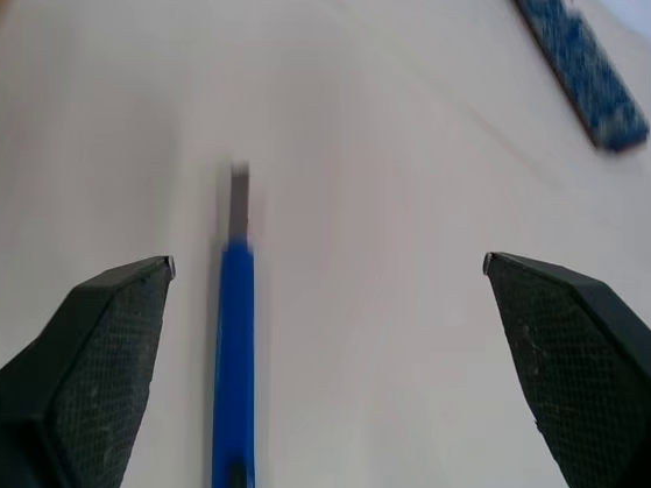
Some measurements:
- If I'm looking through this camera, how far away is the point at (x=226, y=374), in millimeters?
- 176 millimeters
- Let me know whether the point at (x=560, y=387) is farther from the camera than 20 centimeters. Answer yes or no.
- No
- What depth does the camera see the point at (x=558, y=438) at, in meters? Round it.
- 0.08 meters
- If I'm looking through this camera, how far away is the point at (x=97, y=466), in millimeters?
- 66 millimeters
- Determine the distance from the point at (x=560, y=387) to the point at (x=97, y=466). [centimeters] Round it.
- 7 centimeters
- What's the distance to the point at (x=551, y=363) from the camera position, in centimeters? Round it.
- 8 centimeters
